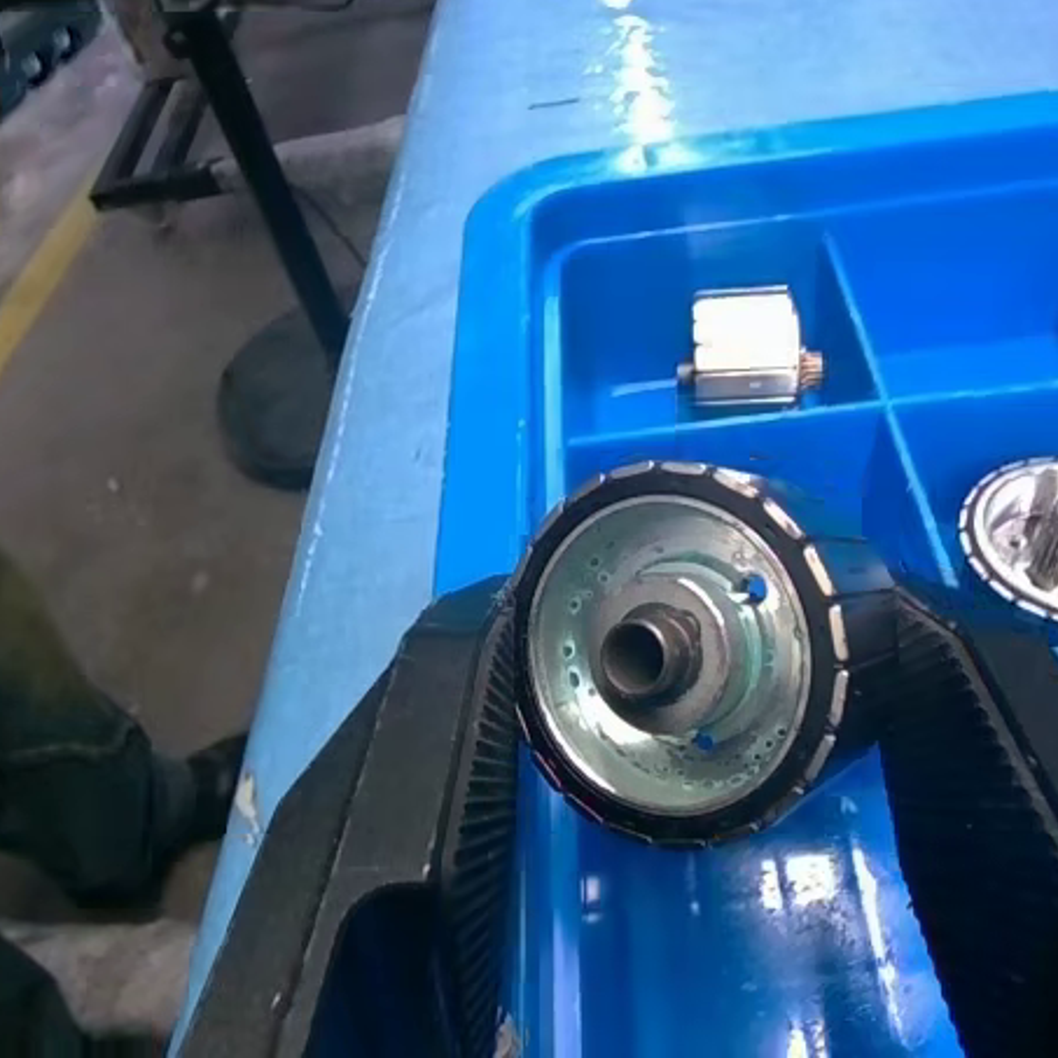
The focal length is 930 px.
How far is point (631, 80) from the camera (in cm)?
32.7
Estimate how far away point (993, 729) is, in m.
0.069
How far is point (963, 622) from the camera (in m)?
0.079
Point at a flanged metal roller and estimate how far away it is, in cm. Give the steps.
Location: (706, 624)
Edges: (614, 825), (763, 482)
Apparent span = sqrt((763 - 614)^2 + (825 - 482)^2) = 374 px
Actual span ≈ 3.6 cm
Distance from the camera = focal length * actual span / apparent span = 930 * 3.6 / 374 = 9.0 cm
